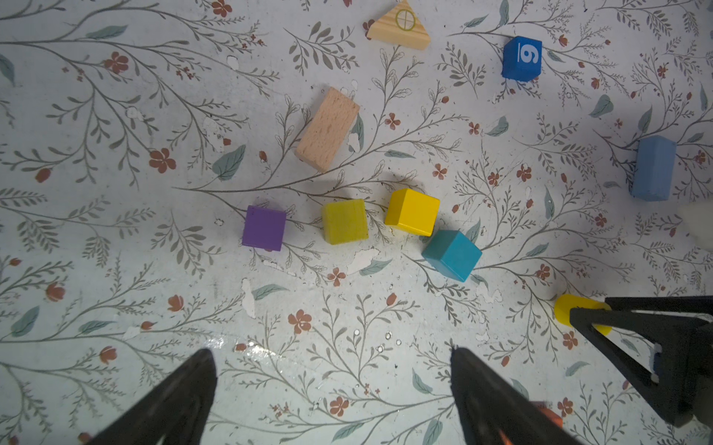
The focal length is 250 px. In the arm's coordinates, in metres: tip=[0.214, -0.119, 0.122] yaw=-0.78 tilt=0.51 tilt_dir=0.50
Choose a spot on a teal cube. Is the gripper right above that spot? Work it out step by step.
Teal cube: pixel (451, 254)
Where the gripper would land: (311, 287)
Error right in the image ≈ 0.113 m
Error up in the image ≈ 0.028 m
Image right, in the arm's axes = (cos(yaw), sin(yaw)) = (cos(-0.78), sin(-0.78)) = (0.711, -0.703)
Image up, in the arm's axes = (-sin(yaw), cos(yaw)) = (0.703, 0.711)
Move = error right × image right + error up × image up = 0.113 × (0.711, -0.703) + 0.028 × (0.703, 0.711) = (0.100, -0.060) m
Target = tip + move = (0.214, -0.119) + (0.100, -0.060) = (0.314, -0.179) m
Distance to move = √(0.100² + (-0.060)²) = 0.117 m
Lined up (within 0.02 m)? 0.117 ≥ 0.02, so no
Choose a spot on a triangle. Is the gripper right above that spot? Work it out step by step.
Triangle: pixel (399, 28)
Where the gripper would land: (311, 287)
Error right in the image ≈ 0.075 m
Error up in the image ≈ 0.210 m
Image right, in the arm's axes = (cos(yaw), sin(yaw)) = (cos(-0.78), sin(-0.78)) = (0.711, -0.703)
Image up, in the arm's axes = (-sin(yaw), cos(yaw)) = (0.703, 0.711)
Move = error right × image right + error up × image up = 0.075 × (0.711, -0.703) + 0.210 × (0.703, 0.711) = (0.201, 0.097) m
Target = tip + move = (0.214, -0.119) + (0.201, 0.097) = (0.415, -0.022) m
Distance to move = √(0.201² + 0.097²) = 0.223 m
Lined up (within 0.02 m)? 0.223 ≥ 0.02, so no
